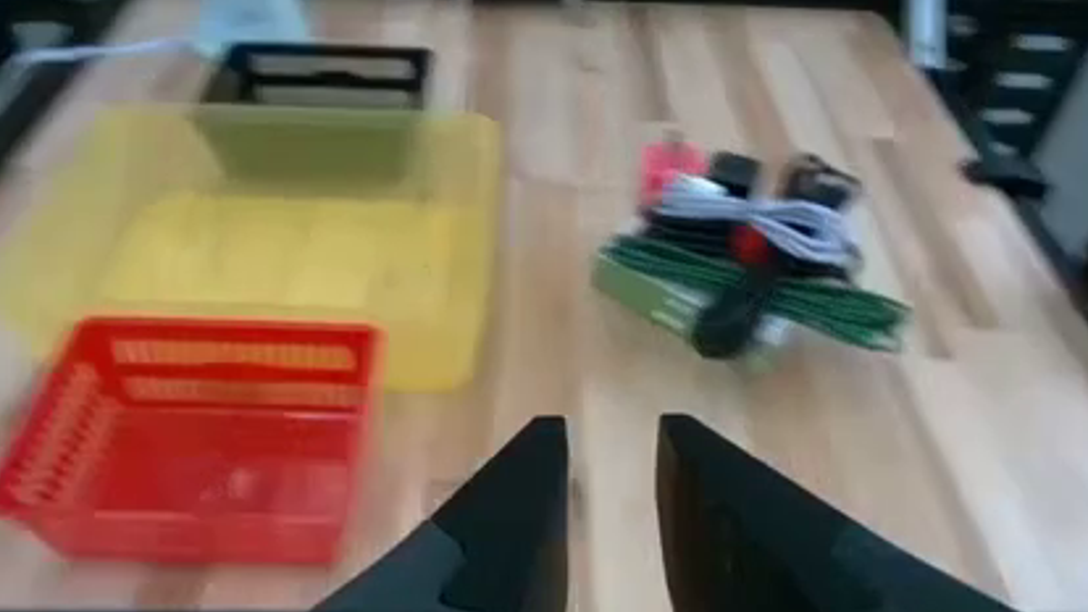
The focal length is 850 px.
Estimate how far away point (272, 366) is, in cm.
42.8
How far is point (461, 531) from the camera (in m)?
0.073
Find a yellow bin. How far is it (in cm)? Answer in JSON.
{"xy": [229, 211], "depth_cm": 56.5}
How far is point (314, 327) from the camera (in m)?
0.417
